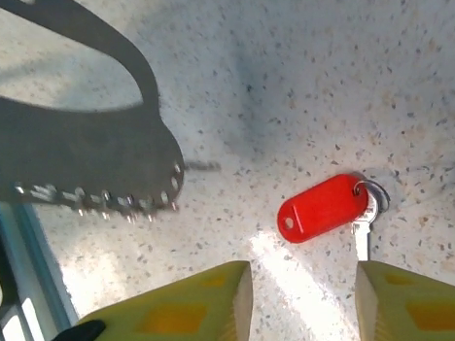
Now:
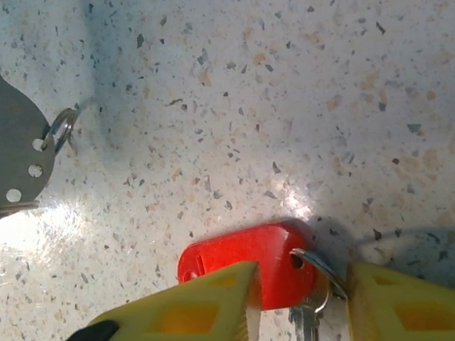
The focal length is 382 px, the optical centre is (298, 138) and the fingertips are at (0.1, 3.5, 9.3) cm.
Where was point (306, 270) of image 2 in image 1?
[361, 197]
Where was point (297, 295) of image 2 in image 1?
[356, 213]
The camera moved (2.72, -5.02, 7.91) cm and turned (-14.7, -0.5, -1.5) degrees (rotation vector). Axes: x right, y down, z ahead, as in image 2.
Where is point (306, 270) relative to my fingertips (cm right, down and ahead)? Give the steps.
In image 1: (361, 197)
Lens distortion: small
With the camera's turn undone = (361, 197) rotated by (14.7, 0.5, 1.5) degrees = (364, 100)
Disparity in y = 100 - 270 = -170 px
Pixels from centre = 100 - 138 = -38 px
Depth = (focal length * move down - pixels from centre * move ahead) / disparity = (382 * (-5.02) - (-38) * 7.91) / (-170) = (-1917.64 - (-300.58)) / (-170) = -1617.06 / (-170) = 9.5 cm
Right of the camera = (x - centre x) * depth / focal length = (306 - 298) * 9.5 / 382 = 0.2 cm
Down from the camera = (y - centre y) * depth / focal length = (270 - 138) * 9.5 / 382 = 3.3 cm
Offset = (right, down, depth) - fingertips = (0.2, 3.3, 9.5) - (0.1, 3.5, 9.3) = (0.1, -0.2, 0.2) cm
If I closed now, would that point be between the fingertips? yes
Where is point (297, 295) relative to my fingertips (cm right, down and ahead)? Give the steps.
In image 1: (356, 213)
Lens distortion: small
With the camera's turn undone = (356, 213) rotated by (14.7, 0.5, 1.5) degrees = (358, 116)
Disparity in y = 116 - 295 = -179 px
Pixels from centre = 116 - 138 = -22 px
Depth = (focal length * move down - pixels from centre * move ahead) / disparity = (382 * (-5.02) - (-22) * 7.91) / (-179) = (-1917.64 - (-174.02)) / (-179) = -1743.62 / (-179) = 9.7 cm
Right of the camera = (x - centre x) * depth / focal length = (297 - 298) * 9.7 / 382 = 0.0 cm
Down from the camera = (y - centre y) * depth / focal length = (295 - 138) * 9.7 / 382 = 4.0 cm
Offset = (right, down, depth) - fingertips = (0.0, 4.0, 9.7) - (0.1, 3.5, 9.3) = (-0.1, 0.5, 0.4) cm
If I closed now, would that point be between the fingertips? yes
